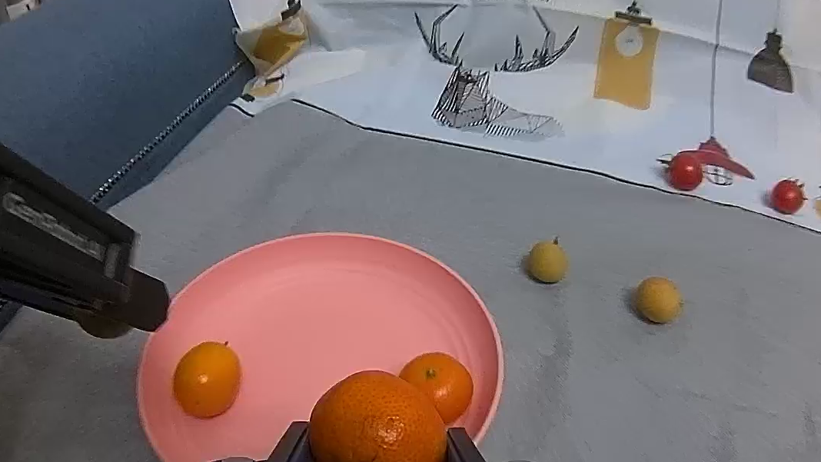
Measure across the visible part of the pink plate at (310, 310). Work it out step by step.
Real span: about 20.2 cm
Edge pixels: (139, 369), (494, 325)
Span in the image = sqrt((494 - 139)^2 + (369 - 325)^2) = 358 px
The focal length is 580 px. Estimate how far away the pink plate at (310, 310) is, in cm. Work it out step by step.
Distance from the camera = focal length * real span / span in the image = 580 * 20.2 / 358 = 32.7 cm
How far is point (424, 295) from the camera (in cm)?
35.1
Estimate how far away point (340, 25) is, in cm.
61.0
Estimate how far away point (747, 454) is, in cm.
27.1
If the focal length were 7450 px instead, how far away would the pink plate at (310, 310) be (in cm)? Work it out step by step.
Distance from the camera = focal length * real span / span in the image = 7450 * 20.2 / 358 = 420.4 cm
